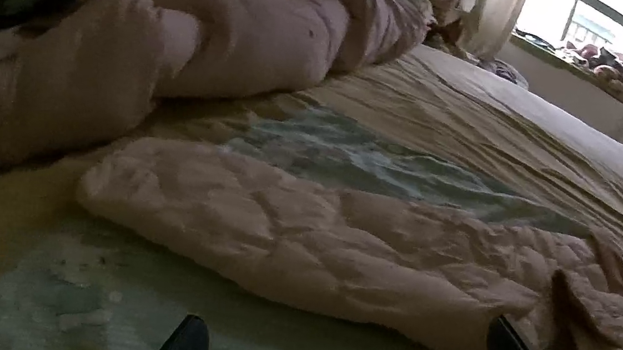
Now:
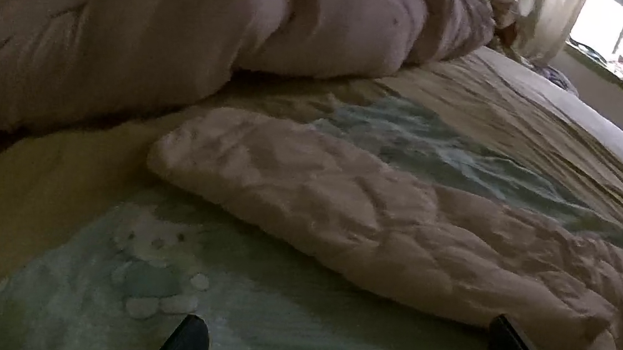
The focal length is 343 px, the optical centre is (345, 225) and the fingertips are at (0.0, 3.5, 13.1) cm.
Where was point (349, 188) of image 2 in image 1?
[244, 202]
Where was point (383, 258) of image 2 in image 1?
[269, 265]
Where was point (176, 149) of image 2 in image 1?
[97, 181]
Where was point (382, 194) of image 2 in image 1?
[276, 205]
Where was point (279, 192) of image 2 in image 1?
[179, 212]
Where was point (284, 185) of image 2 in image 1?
[183, 206]
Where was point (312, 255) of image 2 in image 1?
[211, 267]
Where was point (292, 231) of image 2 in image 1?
[190, 247]
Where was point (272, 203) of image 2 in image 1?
[172, 223]
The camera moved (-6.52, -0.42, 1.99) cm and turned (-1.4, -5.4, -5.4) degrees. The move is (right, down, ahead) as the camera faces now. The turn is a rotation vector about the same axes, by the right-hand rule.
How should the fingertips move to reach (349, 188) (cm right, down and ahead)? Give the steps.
Same point in image 1: (244, 202)
Lens distortion: small
With the camera's turn undone = (244, 202) rotated by (1.4, 5.4, 5.4) degrees = (281, 186)
Shift in x = 281 - 349 = -68 px
Pixels from centre = 281 - 345 = -64 px
Depth = (focal length * move right - pixels from centre * move ahead) / shift = (343 * (-6.52) - (-64) * 1.99) / (-68) = (-2236.36 - (-127.36)) / (-68) = -2109 / (-68) = 31.0 cm
Right of the camera = (x - centre x) * depth / focal length = (349 - 345) * 31.0 / 343 = 0.4 cm
Down from the camera = (y - centre y) * depth / focal length = (188 - 225) * 31.0 / 343 = -3.3 cm
From the fingertips = (right, down, depth) - fingertips = (0.4, -3.3, 31.0) - (0.0, 3.5, 13.1) = (0.4, -6.8, 17.9) cm
Is that point where the fingertips would close? no
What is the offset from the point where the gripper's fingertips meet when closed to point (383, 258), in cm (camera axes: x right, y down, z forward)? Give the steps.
Same point in image 1: (269, 265)
Lens distortion: small
With the camera's turn undone = (269, 265) rotated by (1.4, 5.4, 5.4) degrees = (299, 250)
Shift in x = 299 - 383 = -84 px
Pixels from centre = 299 - 345 = -46 px
Depth = (focal length * move right - pixels from centre * move ahead) / shift = (343 * (-6.52) - (-46) * 1.99) / (-84) = (-2236.36 - (-91.54)) / (-84) = -2144.82 / (-84) = 25.5 cm
Right of the camera = (x - centre x) * depth / focal length = (383 - 345) * 25.5 / 343 = 2.8 cm
Down from the camera = (y - centre y) * depth / focal length = (258 - 225) * 25.5 / 343 = 2.5 cm
From the fingertips = (right, down, depth) - fingertips = (2.8, 2.5, 25.5) - (0.0, 3.5, 13.1) = (2.8, -1.0, 12.4) cm
Is that point where the fingertips would close? no
